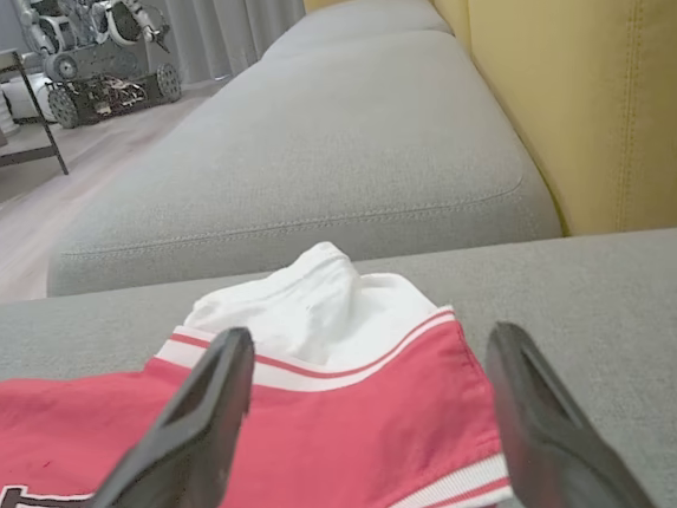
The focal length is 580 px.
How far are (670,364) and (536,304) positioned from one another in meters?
0.075

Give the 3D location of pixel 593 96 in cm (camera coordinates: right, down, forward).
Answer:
(22.1, -13.6, 50.4)

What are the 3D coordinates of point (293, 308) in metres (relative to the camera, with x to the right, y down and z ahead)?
(-0.023, 0.029, 0.304)

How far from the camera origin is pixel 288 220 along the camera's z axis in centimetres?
59.3

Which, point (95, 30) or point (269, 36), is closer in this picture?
point (95, 30)

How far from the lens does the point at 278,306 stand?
0.310m

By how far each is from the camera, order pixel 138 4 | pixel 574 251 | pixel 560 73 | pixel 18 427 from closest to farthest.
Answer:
pixel 18 427
pixel 574 251
pixel 560 73
pixel 138 4

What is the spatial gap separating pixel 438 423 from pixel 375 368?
48 mm

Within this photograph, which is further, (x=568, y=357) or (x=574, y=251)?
(x=574, y=251)

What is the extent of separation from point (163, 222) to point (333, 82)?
500 mm

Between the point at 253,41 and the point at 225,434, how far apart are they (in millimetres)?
3881

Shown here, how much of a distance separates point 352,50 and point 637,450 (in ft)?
4.009

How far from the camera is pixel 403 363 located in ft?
0.757

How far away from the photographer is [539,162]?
2.192 ft

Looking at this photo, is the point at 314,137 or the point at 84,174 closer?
the point at 314,137

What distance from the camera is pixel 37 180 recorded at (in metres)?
2.312

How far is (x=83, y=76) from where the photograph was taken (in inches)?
126.59

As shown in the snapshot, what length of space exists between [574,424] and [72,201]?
6.993ft

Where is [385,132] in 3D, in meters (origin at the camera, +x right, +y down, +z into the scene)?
(0.057, -0.144, 0.704)

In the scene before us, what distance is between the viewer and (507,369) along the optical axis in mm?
94

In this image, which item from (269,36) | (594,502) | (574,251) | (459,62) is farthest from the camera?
(269,36)

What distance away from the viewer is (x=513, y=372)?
0.092m

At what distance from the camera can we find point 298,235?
0.585 m
